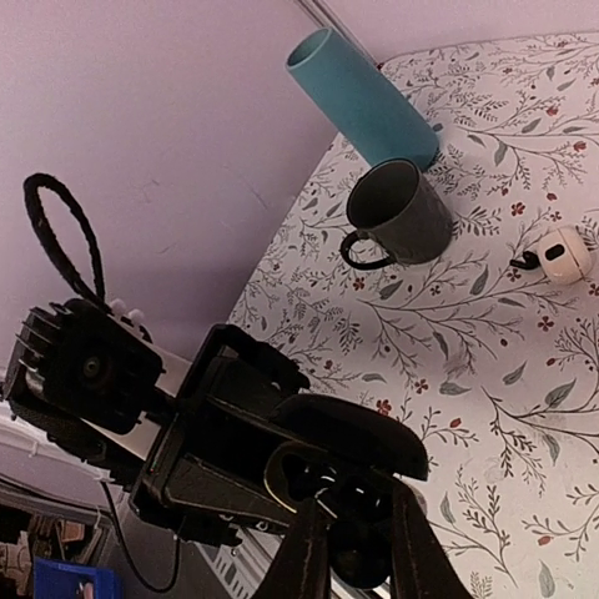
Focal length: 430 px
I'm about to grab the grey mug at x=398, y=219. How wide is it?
10.3 centimetres
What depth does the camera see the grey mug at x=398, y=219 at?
40.1 centimetres
